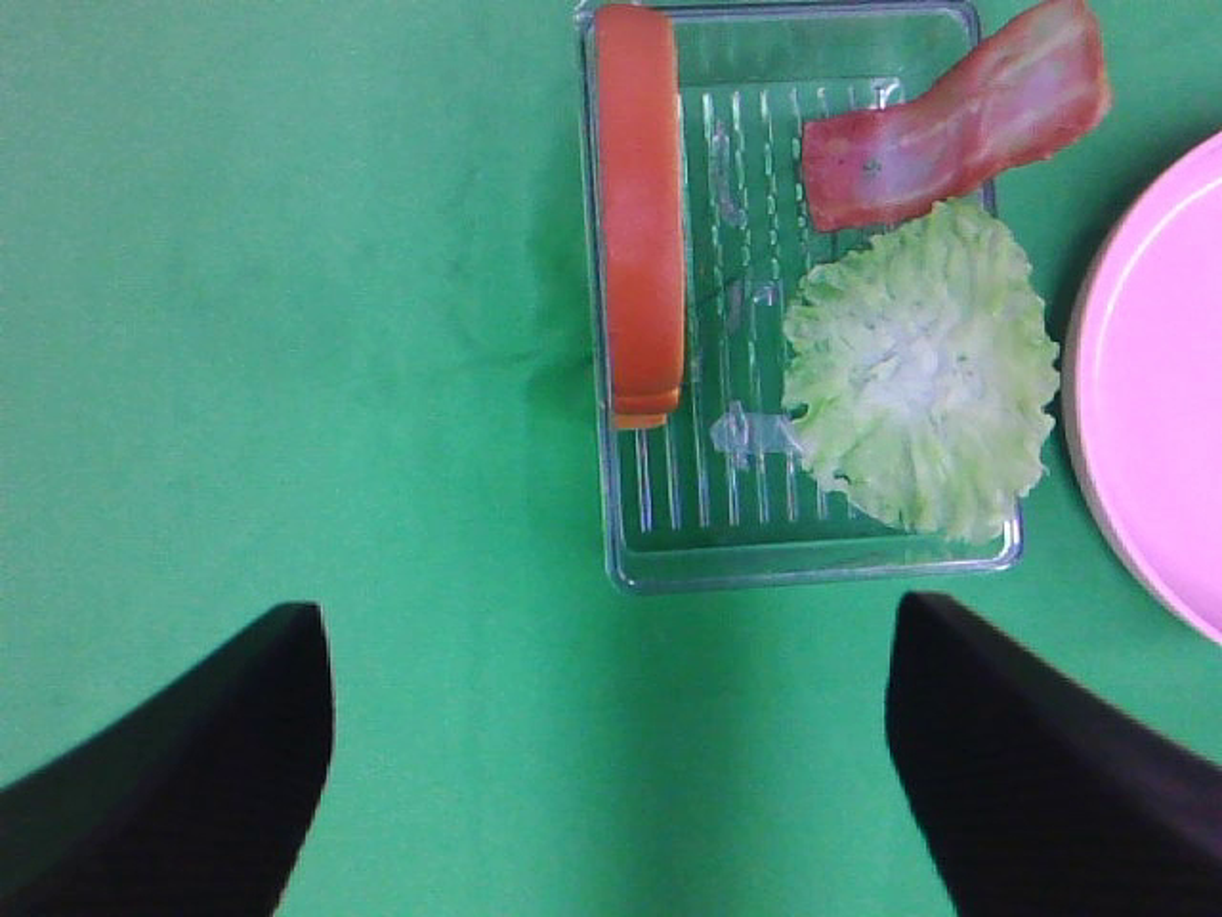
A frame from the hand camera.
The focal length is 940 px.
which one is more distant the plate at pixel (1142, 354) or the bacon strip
plate
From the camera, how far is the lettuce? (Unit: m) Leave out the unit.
0.341
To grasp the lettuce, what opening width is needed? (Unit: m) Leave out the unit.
0.093
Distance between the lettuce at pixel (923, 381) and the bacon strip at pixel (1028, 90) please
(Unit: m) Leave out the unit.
0.102
